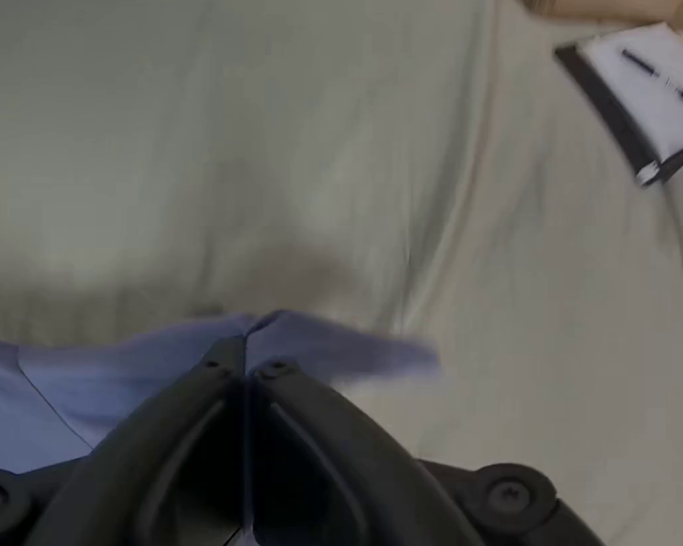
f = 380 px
**Question:** Say the depth of the point at (140, 211).
Options: 177 millimeters | 288 millimeters
**Answer:** 288 millimeters

**Question:** how far is it the point at (79, 152) to the point at (8, 305)
Options: 176 millimeters | 79 millimeters | 118 millimeters
**Answer:** 176 millimeters

**Question:** Measure the straight-line distance from the point at (205, 91) to the point at (527, 325).
Options: 910 millimeters | 346 millimeters | 213 millimeters | 561 millimeters
**Answer:** 346 millimeters

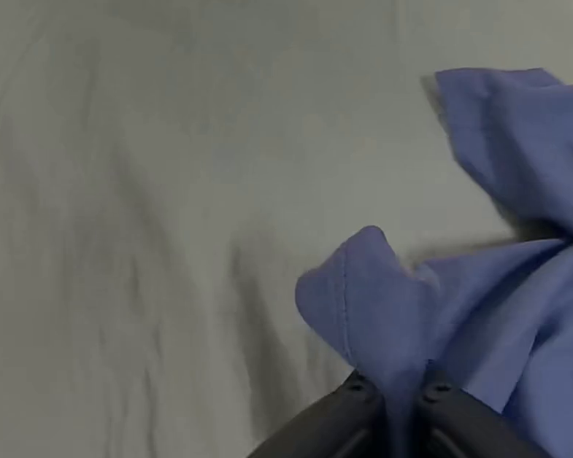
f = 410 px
**Question:** Say the depth of the point at (239, 219).
Options: 247 millimeters | 112 millimeters | 167 millimeters
**Answer:** 167 millimeters

**Question:** how far is it the point at (258, 51) to the point at (58, 237)
Options: 136 millimeters | 1108 millimeters | 274 millimeters | 550 millimeters
**Answer:** 136 millimeters

**Question:** Measure the straight-line distance from the point at (161, 397) to the point at (203, 52).
Options: 170 millimeters | 88 millimeters | 634 millimeters | 328 millimeters
**Answer:** 170 millimeters

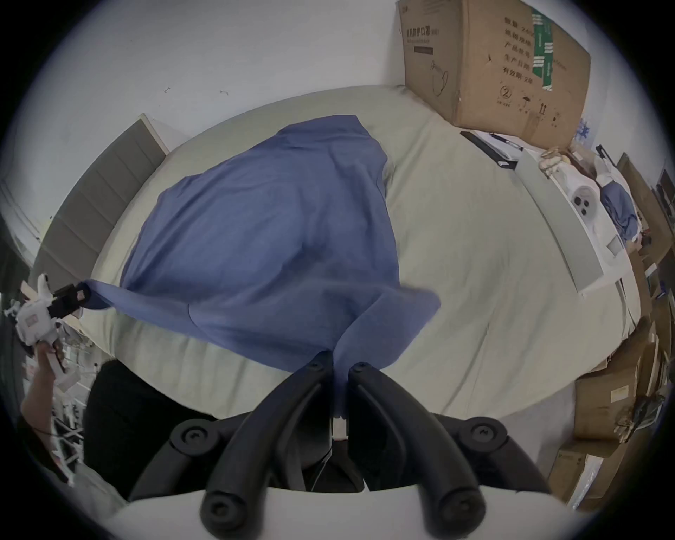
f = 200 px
**Question:** Say the depth of the point at (335, 325).
Options: 347 millimeters | 189 millimeters
**Answer:** 189 millimeters

**Question:** how far is it the point at (434, 177) to the point at (263, 267)
Options: 465 millimeters | 299 millimeters
**Answer:** 299 millimeters

**Question:** Measure the straight-line distance from the point at (486, 195) to the point at (335, 325).
Options: 148 millimeters | 306 millimeters | 440 millimeters | 213 millimeters
**Answer:** 306 millimeters

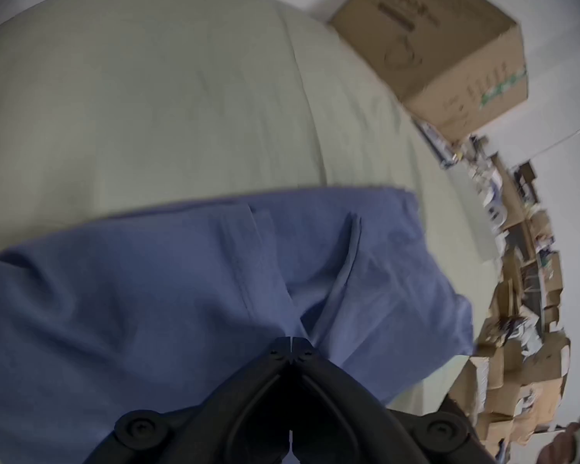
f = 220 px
**Question:** Say the depth of the point at (280, 362).
Options: 166 millimeters | 78 millimeters
**Answer:** 78 millimeters

**Question:** how far is it the point at (429, 227) to the point at (133, 209)
Options: 731 millimeters | 343 millimeters
**Answer:** 343 millimeters

**Question:** Measure the straight-line distance from the point at (395, 168) to the point at (172, 367).
Options: 676 millimeters | 335 millimeters
**Answer:** 335 millimeters

